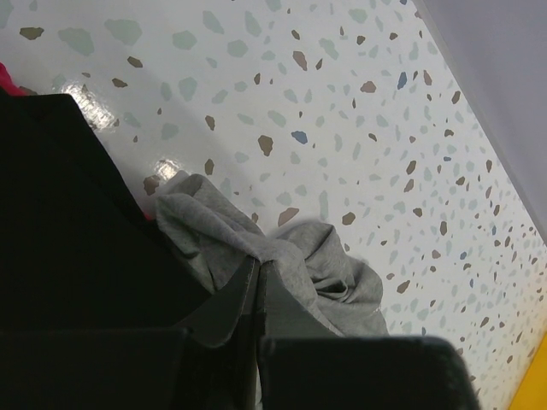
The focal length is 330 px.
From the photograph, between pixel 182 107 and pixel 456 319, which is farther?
pixel 456 319

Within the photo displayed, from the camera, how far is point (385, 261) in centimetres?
41.2

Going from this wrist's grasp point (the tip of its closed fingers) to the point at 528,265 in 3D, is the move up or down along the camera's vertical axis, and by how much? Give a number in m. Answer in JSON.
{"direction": "down", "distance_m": 0.079}

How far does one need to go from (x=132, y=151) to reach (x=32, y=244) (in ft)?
0.351

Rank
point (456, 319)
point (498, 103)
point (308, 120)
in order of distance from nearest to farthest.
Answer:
point (308, 120) < point (498, 103) < point (456, 319)

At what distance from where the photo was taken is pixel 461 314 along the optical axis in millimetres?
512

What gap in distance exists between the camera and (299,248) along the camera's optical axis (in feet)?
1.044

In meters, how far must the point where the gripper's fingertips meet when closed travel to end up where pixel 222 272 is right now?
0.084

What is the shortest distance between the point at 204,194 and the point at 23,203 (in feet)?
0.387

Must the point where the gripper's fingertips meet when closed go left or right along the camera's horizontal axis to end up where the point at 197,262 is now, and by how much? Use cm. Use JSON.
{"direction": "left", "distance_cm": 4.6}

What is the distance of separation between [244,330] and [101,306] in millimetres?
152

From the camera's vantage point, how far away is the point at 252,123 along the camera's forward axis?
0.994ft

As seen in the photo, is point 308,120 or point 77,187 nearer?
point 77,187

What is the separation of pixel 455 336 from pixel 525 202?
0.842 feet

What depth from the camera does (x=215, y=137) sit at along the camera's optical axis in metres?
0.289

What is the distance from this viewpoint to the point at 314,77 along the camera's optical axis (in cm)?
32.7

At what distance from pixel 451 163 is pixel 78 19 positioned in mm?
438

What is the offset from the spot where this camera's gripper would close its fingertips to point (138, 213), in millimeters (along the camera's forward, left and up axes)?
(69, 84, 20)

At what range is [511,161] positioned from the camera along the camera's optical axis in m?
0.515

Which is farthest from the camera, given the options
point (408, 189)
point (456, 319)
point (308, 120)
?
point (456, 319)

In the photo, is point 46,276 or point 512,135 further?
point 512,135

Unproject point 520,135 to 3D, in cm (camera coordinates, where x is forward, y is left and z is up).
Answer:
(48.7, -35.7, 10.7)

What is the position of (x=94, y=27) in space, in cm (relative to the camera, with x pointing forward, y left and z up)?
(23.5, 13.2, 12.9)

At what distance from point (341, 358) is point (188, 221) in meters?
0.200

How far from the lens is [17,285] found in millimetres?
172

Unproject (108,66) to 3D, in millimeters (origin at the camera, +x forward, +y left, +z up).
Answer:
(243, 126, 104)

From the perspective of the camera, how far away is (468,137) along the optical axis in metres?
0.458
